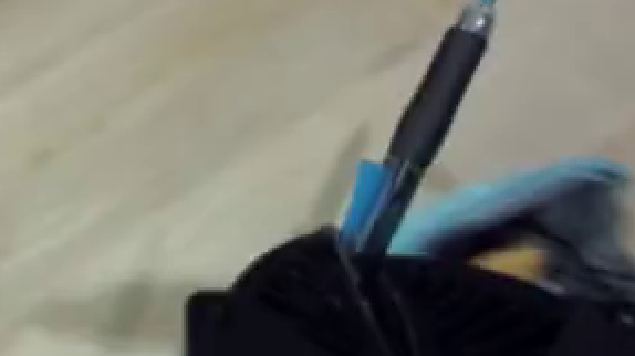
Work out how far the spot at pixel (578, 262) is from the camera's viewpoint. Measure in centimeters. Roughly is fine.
36
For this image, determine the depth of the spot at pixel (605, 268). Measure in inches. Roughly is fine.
14
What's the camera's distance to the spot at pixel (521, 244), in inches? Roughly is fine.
14
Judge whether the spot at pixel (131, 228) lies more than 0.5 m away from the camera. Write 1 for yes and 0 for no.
0
